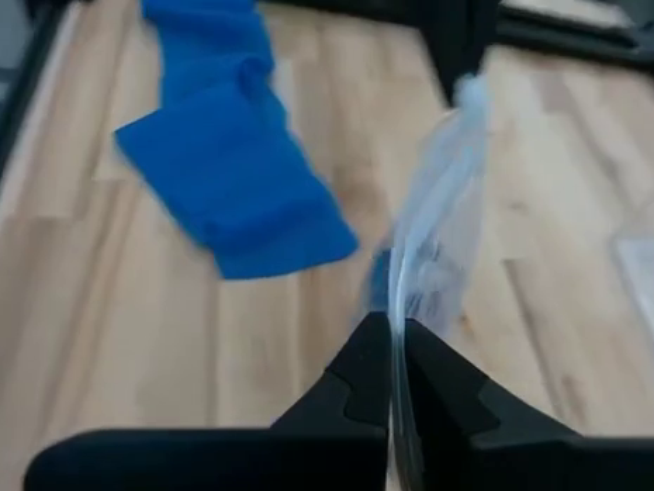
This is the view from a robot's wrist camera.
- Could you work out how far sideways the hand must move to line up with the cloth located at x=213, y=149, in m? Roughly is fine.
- 0.12m to the left, roughly.
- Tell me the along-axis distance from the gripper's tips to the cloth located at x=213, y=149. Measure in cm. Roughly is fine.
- 25cm.
